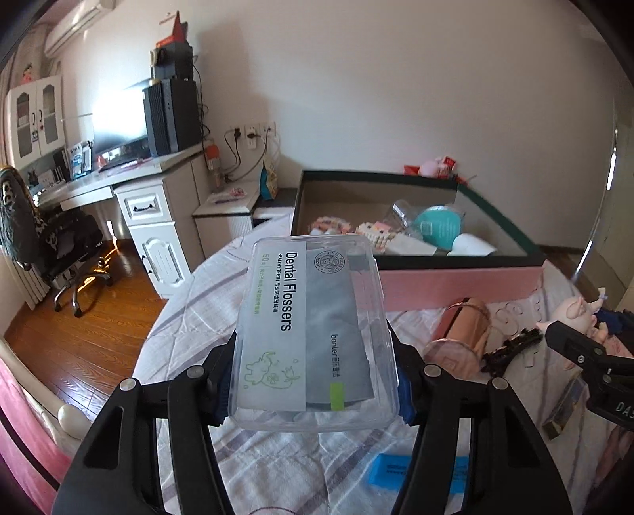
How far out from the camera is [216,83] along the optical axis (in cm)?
100.0

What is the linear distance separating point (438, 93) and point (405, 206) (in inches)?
51.03

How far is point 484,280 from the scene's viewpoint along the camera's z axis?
186 mm

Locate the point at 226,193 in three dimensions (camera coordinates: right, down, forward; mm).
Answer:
(-436, -349, 1176)

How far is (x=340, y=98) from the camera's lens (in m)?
1.073

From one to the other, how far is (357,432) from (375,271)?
10.2cm

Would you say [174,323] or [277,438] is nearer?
[277,438]

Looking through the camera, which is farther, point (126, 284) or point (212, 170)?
point (126, 284)

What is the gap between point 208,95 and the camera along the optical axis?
3.396 feet

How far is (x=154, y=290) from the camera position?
1238 mm

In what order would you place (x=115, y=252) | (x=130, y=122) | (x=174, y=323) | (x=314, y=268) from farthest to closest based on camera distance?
1. (x=115, y=252)
2. (x=130, y=122)
3. (x=174, y=323)
4. (x=314, y=268)

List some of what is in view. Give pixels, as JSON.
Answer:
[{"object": "blue flat pack", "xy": [390, 471]}]

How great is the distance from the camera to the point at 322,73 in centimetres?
99.3

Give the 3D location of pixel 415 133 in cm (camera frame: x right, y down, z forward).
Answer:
(59.3, -72.3, 115.9)

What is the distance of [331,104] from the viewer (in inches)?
43.06

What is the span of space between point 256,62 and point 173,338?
4.457ft

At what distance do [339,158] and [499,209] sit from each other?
1.267 meters

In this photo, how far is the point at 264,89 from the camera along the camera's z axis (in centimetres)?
104.2
